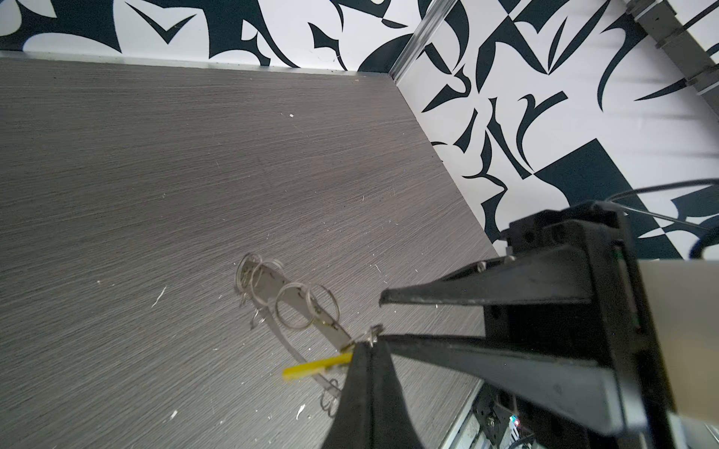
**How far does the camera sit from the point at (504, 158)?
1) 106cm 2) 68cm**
2

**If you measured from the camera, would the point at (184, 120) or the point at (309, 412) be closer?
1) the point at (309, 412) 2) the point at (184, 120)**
1

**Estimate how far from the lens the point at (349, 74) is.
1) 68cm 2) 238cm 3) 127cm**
1

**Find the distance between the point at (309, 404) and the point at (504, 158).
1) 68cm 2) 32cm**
1

